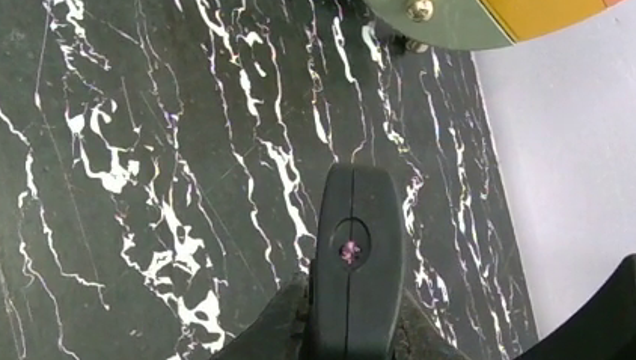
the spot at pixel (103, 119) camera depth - 31.6 centimetres
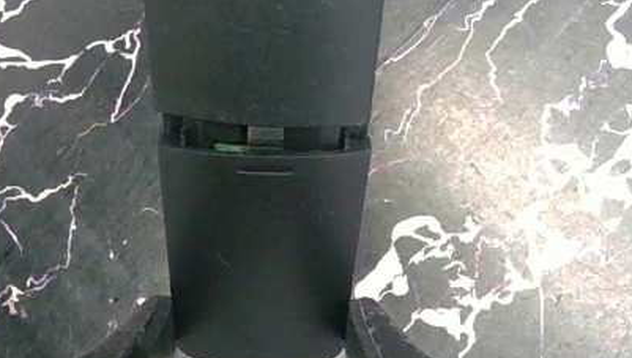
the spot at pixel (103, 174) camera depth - 30.0 centimetres
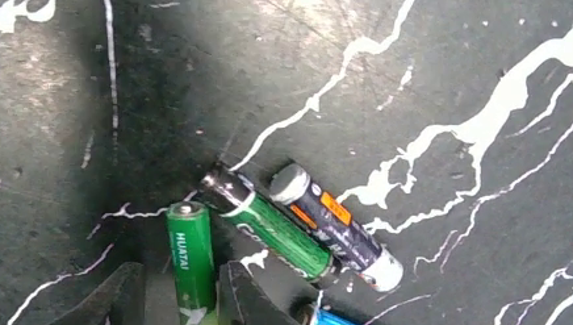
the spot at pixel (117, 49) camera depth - 12.5 centimetres
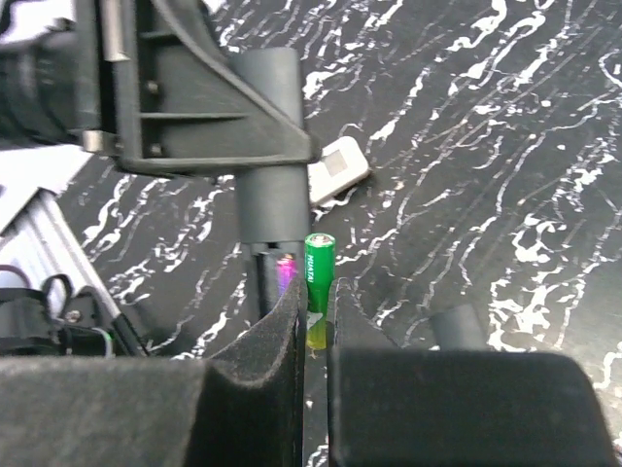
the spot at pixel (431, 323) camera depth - 34.9 centimetres
